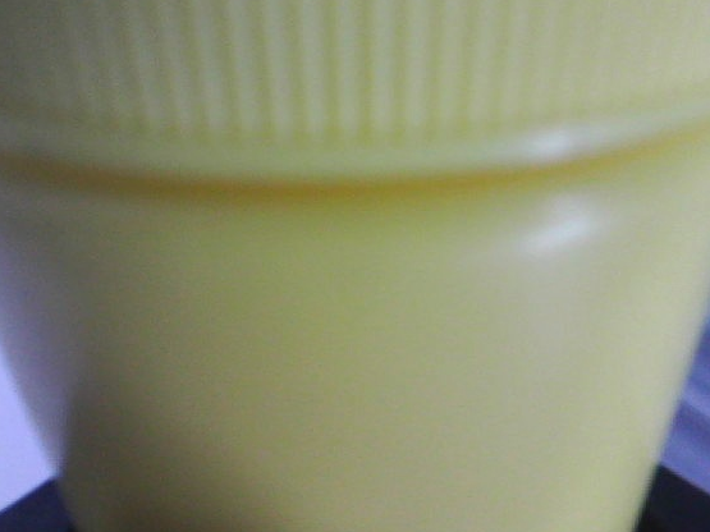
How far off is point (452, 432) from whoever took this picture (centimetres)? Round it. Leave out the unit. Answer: 8
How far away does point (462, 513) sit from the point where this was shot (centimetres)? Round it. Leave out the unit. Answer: 7
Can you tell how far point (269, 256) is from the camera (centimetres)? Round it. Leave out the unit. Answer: 6
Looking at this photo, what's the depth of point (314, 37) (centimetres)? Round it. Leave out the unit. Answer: 8
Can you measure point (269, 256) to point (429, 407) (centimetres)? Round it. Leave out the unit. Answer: 3
